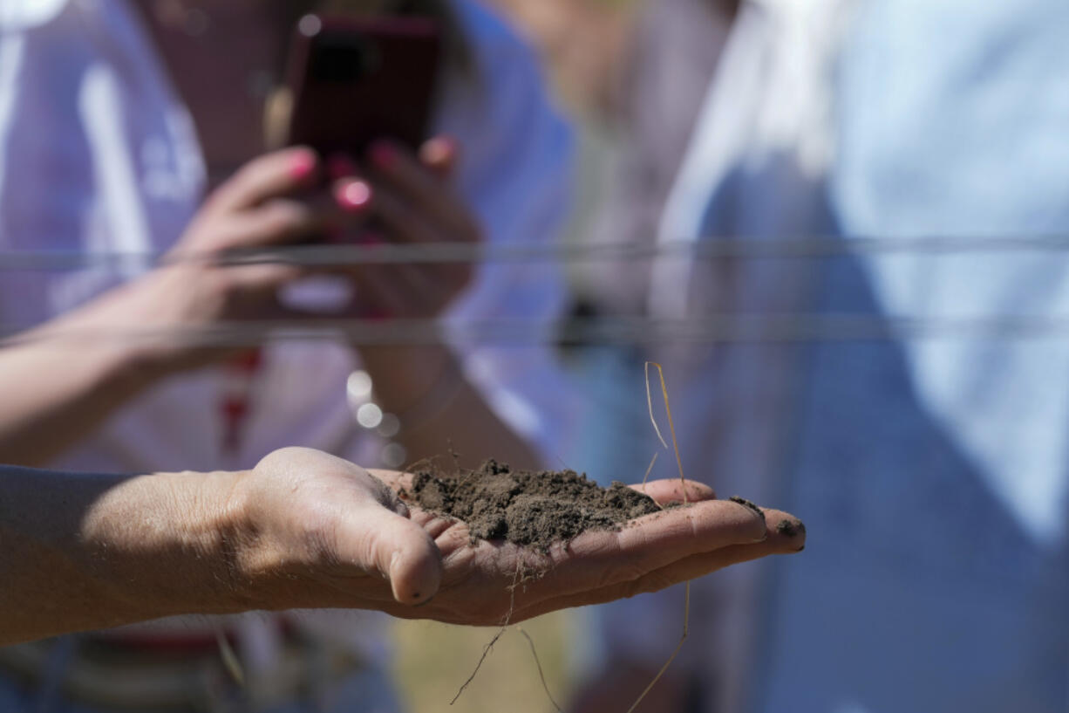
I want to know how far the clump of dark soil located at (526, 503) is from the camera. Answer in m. 0.506 m
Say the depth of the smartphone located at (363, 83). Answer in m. 0.708 m
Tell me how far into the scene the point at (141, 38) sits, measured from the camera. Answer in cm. 76.2 cm
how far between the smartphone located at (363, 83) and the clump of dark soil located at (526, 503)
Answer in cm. 27.5 cm
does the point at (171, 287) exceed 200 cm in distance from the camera No
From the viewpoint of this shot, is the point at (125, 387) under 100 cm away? Yes
